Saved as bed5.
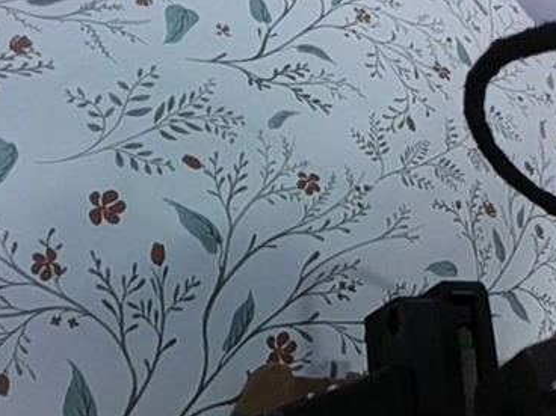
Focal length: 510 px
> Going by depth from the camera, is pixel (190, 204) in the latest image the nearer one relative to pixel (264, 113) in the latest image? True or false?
True
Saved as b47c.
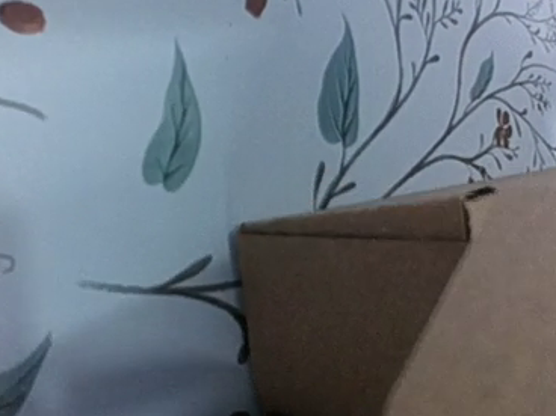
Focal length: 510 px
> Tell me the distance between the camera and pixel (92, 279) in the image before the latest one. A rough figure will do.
Around 8 in
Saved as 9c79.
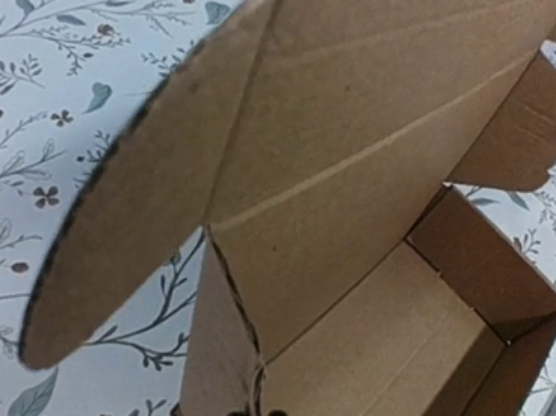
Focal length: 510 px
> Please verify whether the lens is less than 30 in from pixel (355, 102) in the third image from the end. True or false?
True
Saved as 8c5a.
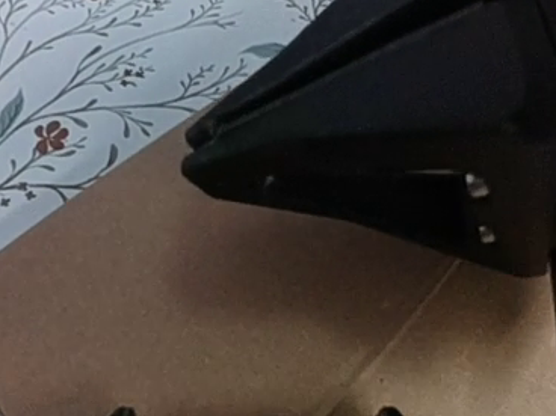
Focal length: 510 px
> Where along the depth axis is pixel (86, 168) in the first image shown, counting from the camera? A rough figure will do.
Around 8 in
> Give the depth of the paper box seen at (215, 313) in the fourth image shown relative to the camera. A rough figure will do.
Around 5 in
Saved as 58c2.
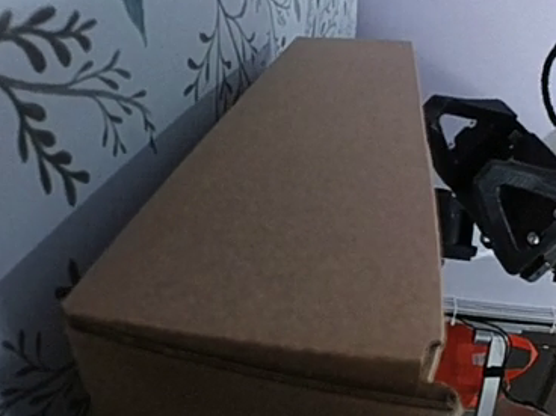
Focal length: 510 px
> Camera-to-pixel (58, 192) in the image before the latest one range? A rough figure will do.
Around 7 in
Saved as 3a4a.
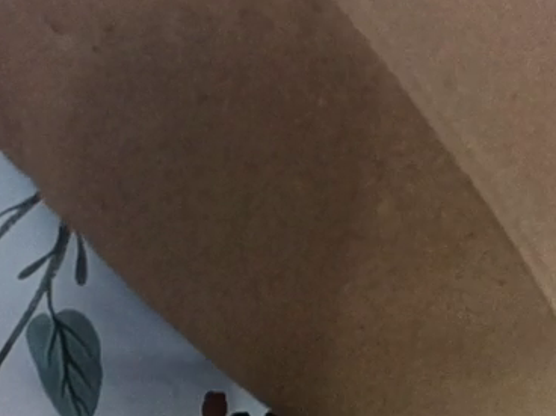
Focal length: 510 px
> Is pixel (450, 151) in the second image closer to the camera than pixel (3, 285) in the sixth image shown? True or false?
False
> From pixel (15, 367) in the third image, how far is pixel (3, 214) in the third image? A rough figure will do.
Around 3 in
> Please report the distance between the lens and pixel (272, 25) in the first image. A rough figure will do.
Around 12 in
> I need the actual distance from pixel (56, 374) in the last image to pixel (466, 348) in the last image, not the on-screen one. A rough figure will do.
Around 3 in
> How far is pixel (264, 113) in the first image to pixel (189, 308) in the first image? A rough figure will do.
Around 5 in
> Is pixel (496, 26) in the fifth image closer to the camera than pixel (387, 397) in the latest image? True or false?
False
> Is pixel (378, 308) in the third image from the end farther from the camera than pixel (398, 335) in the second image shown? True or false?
True
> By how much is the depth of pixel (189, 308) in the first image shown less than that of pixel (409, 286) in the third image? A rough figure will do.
3 in
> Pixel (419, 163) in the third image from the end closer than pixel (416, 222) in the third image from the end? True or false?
True
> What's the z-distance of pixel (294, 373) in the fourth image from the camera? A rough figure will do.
Around 5 in
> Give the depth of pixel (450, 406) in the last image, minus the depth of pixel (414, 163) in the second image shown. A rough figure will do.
-3 in
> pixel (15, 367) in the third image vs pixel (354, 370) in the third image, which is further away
Pixel (354, 370) in the third image
